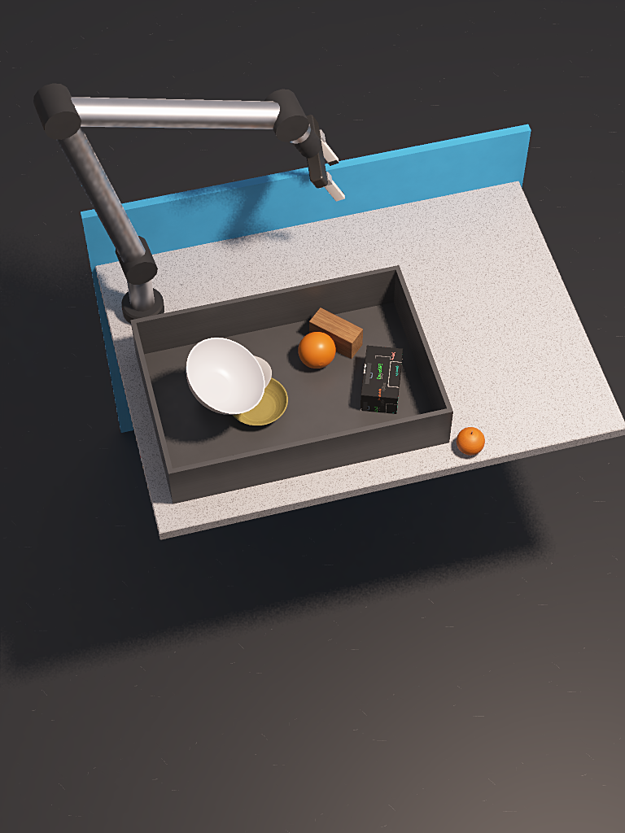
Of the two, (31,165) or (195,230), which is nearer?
(195,230)

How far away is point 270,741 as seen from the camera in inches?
150.31

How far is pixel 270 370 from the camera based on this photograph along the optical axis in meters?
3.47

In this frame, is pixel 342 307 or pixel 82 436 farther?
pixel 82 436

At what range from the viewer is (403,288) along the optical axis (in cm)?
352.8

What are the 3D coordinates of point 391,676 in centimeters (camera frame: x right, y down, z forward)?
(19.1, 62.6, 390.9)

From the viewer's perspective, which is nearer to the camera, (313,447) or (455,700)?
(313,447)

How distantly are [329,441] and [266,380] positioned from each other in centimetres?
22.8

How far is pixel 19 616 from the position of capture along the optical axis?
4.00m

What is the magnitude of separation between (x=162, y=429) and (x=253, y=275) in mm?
542

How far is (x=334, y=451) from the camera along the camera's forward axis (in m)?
3.36

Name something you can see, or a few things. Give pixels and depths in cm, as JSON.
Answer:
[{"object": "bowl", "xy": [225, 376], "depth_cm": 343.3}, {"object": "box", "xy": [381, 379], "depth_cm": 346.4}]

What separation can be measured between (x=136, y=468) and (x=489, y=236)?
1.13 meters

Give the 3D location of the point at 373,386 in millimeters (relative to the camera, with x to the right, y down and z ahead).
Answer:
(129, -63, 3453)

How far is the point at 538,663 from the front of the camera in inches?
154.64

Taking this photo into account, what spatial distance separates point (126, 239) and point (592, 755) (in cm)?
161.5

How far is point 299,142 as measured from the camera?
331.3 cm

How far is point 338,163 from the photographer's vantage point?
11.604 feet
